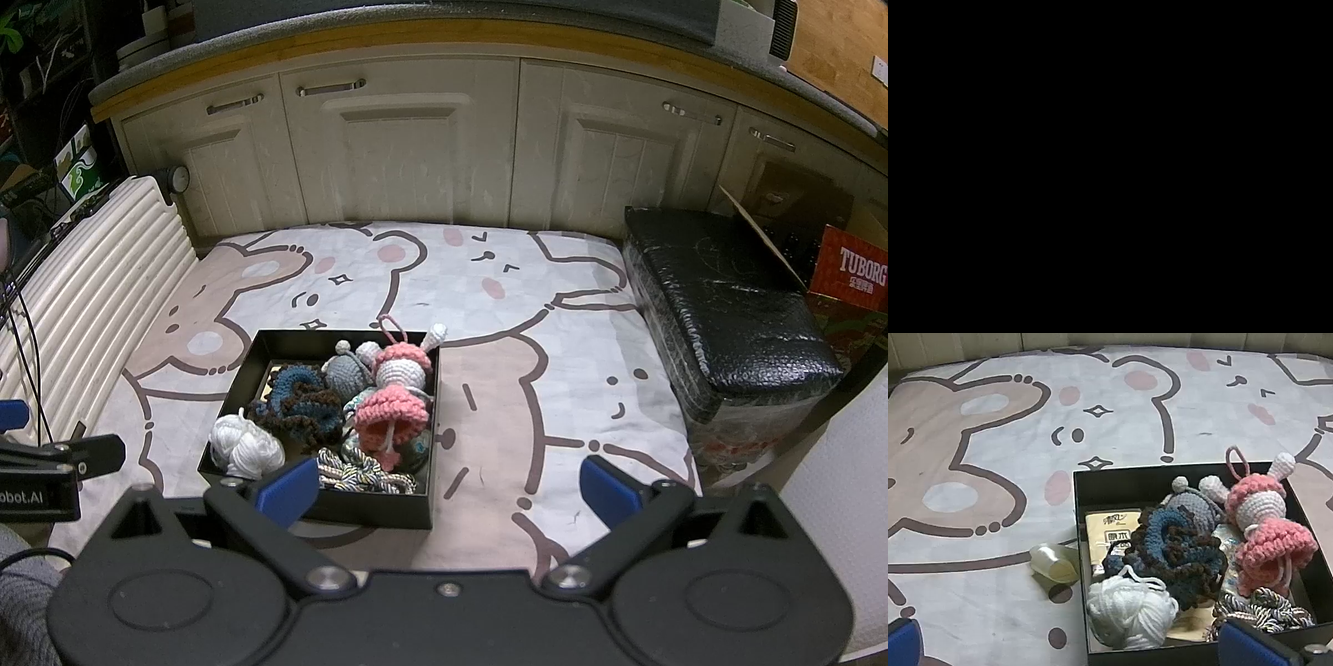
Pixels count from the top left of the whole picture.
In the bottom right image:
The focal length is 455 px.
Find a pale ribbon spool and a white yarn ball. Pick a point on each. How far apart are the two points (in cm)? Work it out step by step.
Pale ribbon spool: pixel (1054, 562), depth ≈ 38.4 cm
White yarn ball: pixel (1131, 614), depth ≈ 28.8 cm
Offset across the image ≈ 5.8 cm
Depth offset = 38.4 - 28.8 = 9.6 cm
Straight-line distance = sqrt(offset across the image^2 + depth offset^2) = sqrt(5.8^2 + 9.6^2) = 11.2 cm
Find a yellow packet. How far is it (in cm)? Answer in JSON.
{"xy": [1107, 539], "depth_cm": 39.2}
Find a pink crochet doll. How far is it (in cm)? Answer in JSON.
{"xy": [1263, 527], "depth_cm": 33.3}
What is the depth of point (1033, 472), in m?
0.495
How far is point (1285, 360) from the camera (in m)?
0.626
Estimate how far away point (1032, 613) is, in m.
0.381
